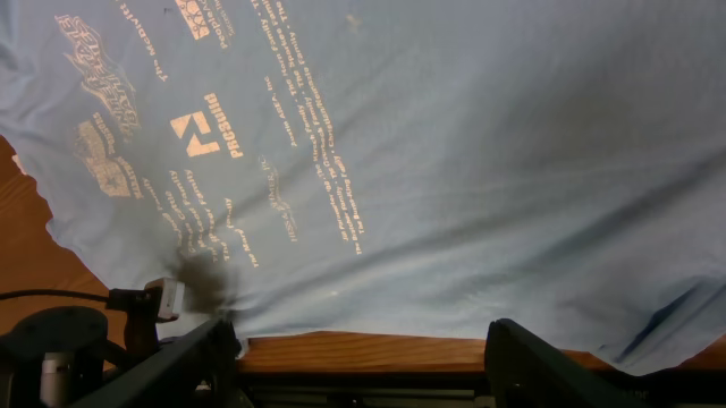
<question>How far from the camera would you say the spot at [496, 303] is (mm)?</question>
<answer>285 millimetres</answer>
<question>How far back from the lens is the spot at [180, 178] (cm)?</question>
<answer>36 centimetres</answer>
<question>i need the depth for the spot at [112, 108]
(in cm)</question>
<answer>35 centimetres</answer>
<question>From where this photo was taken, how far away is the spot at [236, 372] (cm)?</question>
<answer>50 centimetres</answer>
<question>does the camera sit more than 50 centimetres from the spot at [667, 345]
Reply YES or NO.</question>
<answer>NO</answer>
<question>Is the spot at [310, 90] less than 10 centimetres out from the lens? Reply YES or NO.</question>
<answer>NO</answer>
